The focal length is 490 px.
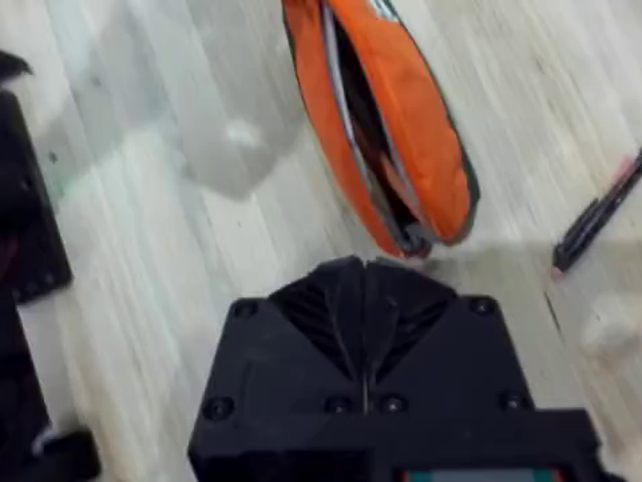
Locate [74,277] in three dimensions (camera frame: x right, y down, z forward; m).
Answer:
(-0.225, 0.034, 0.469)

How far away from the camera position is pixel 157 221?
439mm

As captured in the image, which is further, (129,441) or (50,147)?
(50,147)

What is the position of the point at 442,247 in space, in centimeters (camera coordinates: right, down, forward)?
(9.0, 0.4, 35.7)

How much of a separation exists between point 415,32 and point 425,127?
0.391 ft

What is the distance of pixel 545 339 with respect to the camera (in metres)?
0.332

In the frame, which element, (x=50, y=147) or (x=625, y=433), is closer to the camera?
(x=625, y=433)

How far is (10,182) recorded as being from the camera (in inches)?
17.99

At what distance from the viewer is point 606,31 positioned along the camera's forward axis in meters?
0.319

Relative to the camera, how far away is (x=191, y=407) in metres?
0.427

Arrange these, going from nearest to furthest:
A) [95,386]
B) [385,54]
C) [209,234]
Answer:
[385,54], [209,234], [95,386]

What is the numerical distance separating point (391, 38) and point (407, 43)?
0.060 feet

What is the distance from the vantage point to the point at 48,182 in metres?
0.479

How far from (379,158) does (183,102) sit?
0.204 m

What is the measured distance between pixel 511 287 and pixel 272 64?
25.7cm

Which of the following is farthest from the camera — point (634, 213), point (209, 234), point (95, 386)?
point (95, 386)

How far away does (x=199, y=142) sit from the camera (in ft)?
1.393

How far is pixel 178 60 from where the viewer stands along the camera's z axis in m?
0.432

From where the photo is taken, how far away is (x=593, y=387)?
0.322 meters

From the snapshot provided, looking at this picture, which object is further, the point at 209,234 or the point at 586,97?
the point at 209,234

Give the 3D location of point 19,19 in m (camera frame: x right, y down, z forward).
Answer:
(-0.288, -0.213, 0.491)

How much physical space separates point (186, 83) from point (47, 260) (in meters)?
0.205

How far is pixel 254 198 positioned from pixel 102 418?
24.5cm
